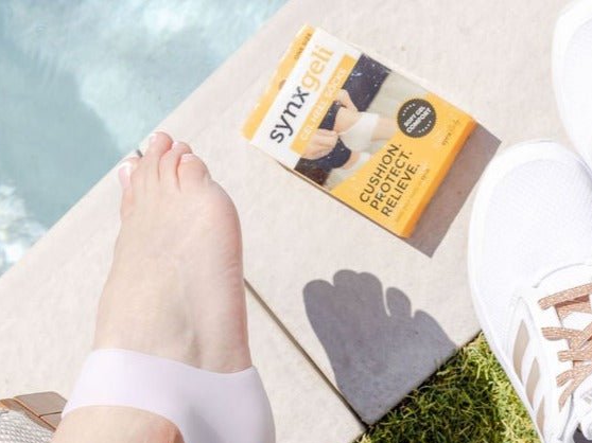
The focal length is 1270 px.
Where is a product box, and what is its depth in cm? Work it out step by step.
Position in the image: (358, 128)
Edges: (273, 77), (440, 181)
Size in the image = √((440 - 273)² + (181 - 77)²) = 197 px
Physical size ≈ 12.7 cm
Depth = focal length × physical size / size in the image = 1270 × 12.7 / 197 = 81.9 cm
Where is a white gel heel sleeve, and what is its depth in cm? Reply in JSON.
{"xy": [196, 414], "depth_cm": 68.5}
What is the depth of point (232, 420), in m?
0.699
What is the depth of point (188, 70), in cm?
103.7
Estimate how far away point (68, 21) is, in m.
1.067
